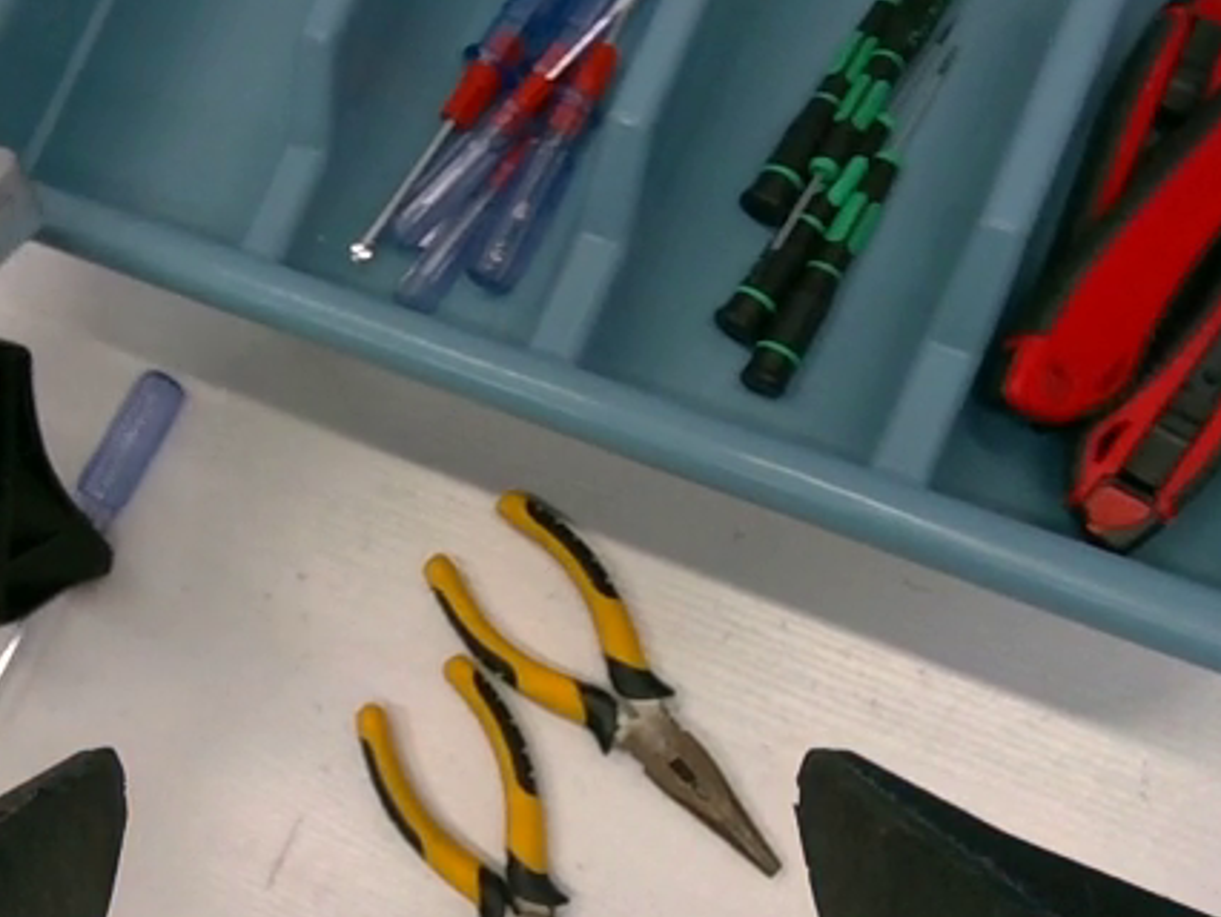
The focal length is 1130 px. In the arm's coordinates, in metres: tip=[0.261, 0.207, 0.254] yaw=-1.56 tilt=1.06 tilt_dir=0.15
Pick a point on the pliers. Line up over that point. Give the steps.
Pliers: at (517, 895)
Going straight down, the gripper lands at: (641, 811)
Offset right in the image ≈ -0.043 m
Offset up in the image ≈ -0.029 m
Image right, in the arm's axes = (cos(yaw), sin(yaw)) = (cos(-1.56), sin(-1.56)) = (0.011, -1.000)
Image up, in the arm's axes = (-sin(yaw), cos(yaw)) = (1.000, 0.011)
Move = offset right × image right + offset up × image up = -0.043 × (0.011, -1.000) + (-0.029) × (1.000, 0.011) = (-0.029, 0.043) m
New position = tip + move = (0.261, 0.207) + (-0.029, 0.043) = (0.232, 0.250) m
Length of the move = √((-0.029)² + 0.043²) = 0.052 m
Lined up to begin with (within 0.02 m)? 0.052 ≥ 0.02, so no
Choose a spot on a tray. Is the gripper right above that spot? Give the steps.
Tray: at (216, 78)
Going straight down, the gripper lands at: (641, 811)
Offset right in the image ≈ -0.165 m
Offset up in the image ≈ 0.310 m
Image right, in the arm's axes = (cos(yaw), sin(yaw)) = (cos(-1.56), sin(-1.56)) = (0.011, -1.000)
Image up, in the arm's axes = (-sin(yaw), cos(yaw)) = (1.000, 0.011)
Move = offset right × image right + offset up × image up = -0.165 × (0.011, -1.000) + 0.310 × (1.000, 0.011) = (0.308, 0.168) m
New position = tip + move = (0.261, 0.207) + (0.308, 0.168) = (0.569, 0.375) m
Length of the move = √(0.308² + 0.168²) = 0.351 m
Lined up (within 0.02 m)? 0.351 ≥ 0.02, so no
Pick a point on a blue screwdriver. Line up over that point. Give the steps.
Blue screwdriver: at (133, 437)
Going straight down, the gripper lands at: (641, 811)
Offset right in the image ≈ -0.202 m
Offset up in the image ≈ 0.156 m
Image right, in the arm's axes = (cos(yaw), sin(yaw)) = (cos(-1.56), sin(-1.56)) = (0.011, -1.000)
Image up, in the arm's axes = (-sin(yaw), cos(yaw)) = (1.000, 0.011)
Move = offset right × image right + offset up × image up = -0.202 × (0.011, -1.000) + 0.156 × (1.000, 0.011) = (0.154, 0.204) m
New position = tip + move = (0.261, 0.207) + (0.154, 0.204) = (0.415, 0.411) m
Length of the move = √(0.154² + 0.204²) = 0.256 m
Lined up to begin with (within 0.02 m)? 0.256 ≥ 0.02, so no
